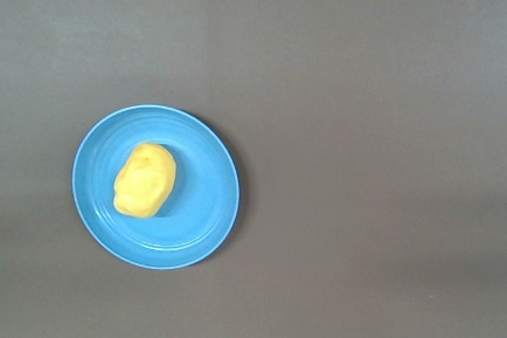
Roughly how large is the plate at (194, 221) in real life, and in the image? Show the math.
Real span: about 20.0 cm
Edge pixels: (73, 187), (238, 187)
Span in the image = 238 - 73 = 165 px
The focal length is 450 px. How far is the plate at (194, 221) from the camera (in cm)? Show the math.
Depth = focal length * real span / span in the image = 450 * 20.0 / 165 = 54.5 cm
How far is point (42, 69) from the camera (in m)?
0.523
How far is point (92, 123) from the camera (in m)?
0.537
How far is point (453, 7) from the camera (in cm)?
49.9
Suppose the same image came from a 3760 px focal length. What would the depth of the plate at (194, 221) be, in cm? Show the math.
Depth = focal length * real span / span in the image = 3760 * 20.0 / 165 = 455.8 cm
